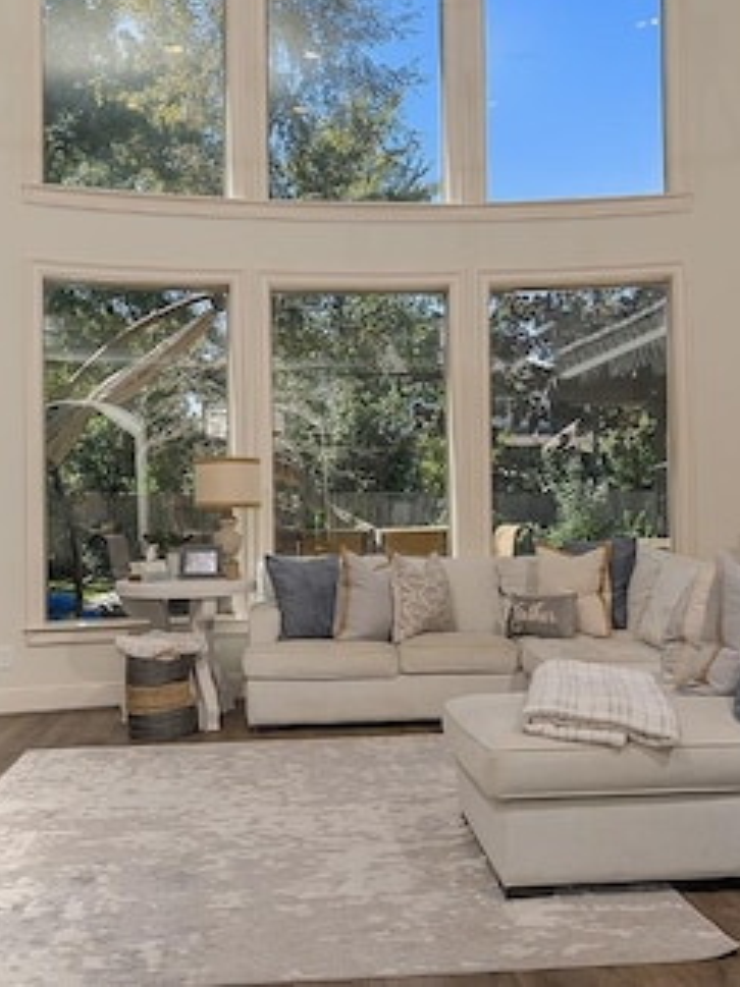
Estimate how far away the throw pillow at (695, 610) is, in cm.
591.8
